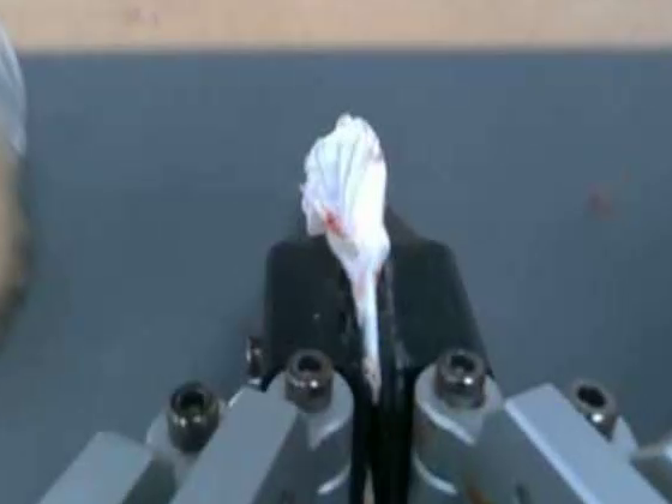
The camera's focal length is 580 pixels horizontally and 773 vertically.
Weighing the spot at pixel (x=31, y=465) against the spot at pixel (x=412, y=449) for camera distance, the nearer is the spot at pixel (x=412, y=449).
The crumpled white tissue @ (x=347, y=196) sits 0.125 metres from the camera.
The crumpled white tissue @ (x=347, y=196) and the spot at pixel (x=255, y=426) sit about 0.055 metres from each other.
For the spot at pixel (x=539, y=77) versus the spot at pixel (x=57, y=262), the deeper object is the spot at pixel (x=539, y=77).
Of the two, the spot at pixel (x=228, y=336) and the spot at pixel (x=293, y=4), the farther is the spot at pixel (x=293, y=4).
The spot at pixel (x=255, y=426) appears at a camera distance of 0.079 metres.
